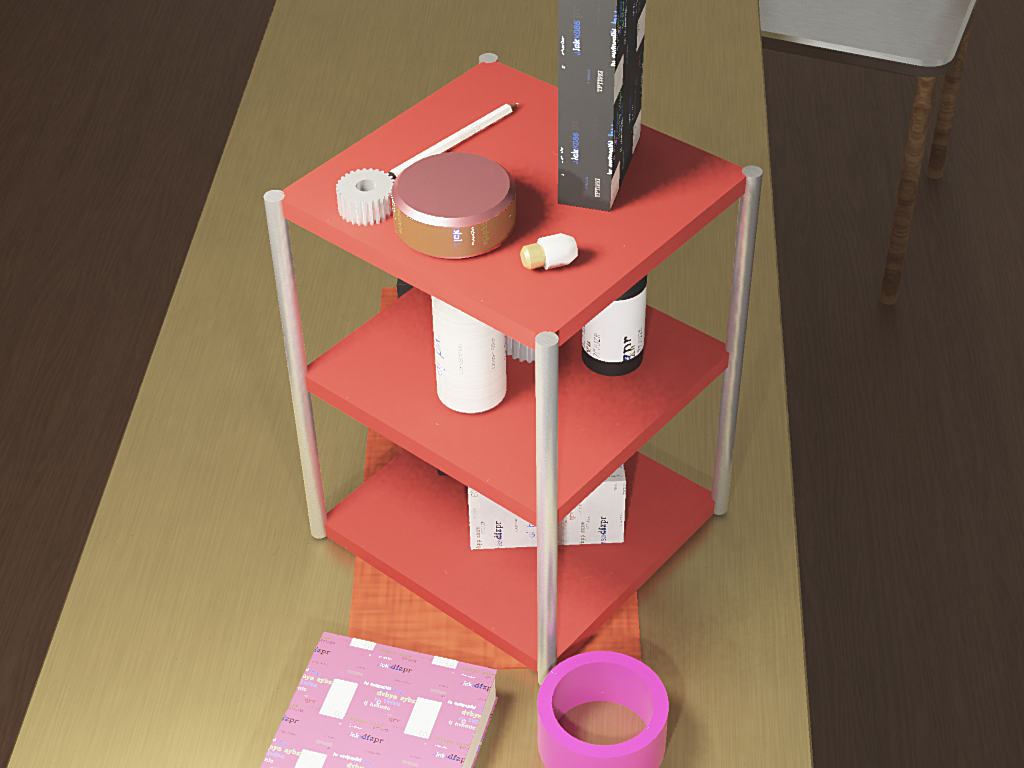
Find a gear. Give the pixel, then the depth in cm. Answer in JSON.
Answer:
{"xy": [365, 197], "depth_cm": 115.3}

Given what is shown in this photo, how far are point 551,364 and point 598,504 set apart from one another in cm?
30.9

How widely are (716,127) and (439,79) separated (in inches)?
13.13

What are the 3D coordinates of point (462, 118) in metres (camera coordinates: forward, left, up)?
(1.260, 0.037, 0.201)

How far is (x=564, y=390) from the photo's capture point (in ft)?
4.211

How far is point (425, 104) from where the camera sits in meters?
1.275

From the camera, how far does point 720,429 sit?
1.371 m

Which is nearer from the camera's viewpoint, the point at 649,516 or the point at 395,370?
the point at 395,370

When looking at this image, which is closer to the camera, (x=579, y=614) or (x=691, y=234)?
(x=691, y=234)

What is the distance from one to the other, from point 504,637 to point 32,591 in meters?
1.197

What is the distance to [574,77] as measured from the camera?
110.3 cm

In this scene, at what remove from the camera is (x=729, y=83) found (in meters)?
1.946

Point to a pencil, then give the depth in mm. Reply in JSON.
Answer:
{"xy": [459, 136], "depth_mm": 1229}

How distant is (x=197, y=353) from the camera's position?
1606 mm

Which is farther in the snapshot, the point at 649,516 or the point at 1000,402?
the point at 1000,402

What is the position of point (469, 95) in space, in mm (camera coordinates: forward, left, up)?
(1283, 33, 222)

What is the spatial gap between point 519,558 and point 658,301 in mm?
380

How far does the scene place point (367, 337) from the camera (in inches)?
52.49

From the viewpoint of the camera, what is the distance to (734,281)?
1.266m
